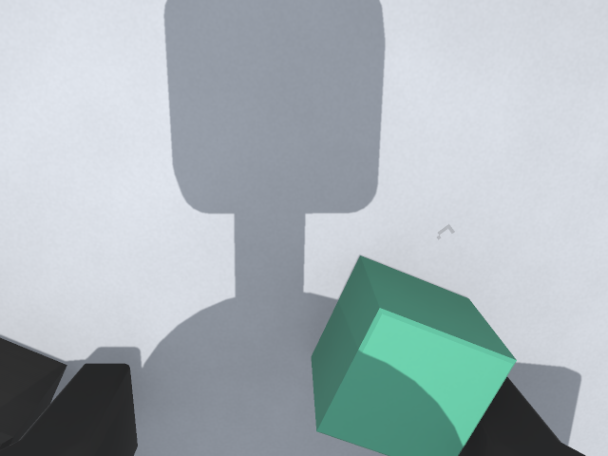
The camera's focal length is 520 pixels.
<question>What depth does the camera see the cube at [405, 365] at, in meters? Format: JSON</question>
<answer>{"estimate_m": 0.090}</answer>
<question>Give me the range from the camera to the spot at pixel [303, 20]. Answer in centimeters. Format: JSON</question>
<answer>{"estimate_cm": 9.8}</answer>
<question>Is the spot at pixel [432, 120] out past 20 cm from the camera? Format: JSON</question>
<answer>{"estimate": false}</answer>
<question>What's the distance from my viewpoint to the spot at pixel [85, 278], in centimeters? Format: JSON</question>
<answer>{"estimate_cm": 11.2}</answer>
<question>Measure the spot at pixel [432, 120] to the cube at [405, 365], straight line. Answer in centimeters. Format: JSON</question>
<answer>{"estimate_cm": 4.9}</answer>
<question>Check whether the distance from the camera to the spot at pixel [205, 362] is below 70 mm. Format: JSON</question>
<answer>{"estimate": false}</answer>
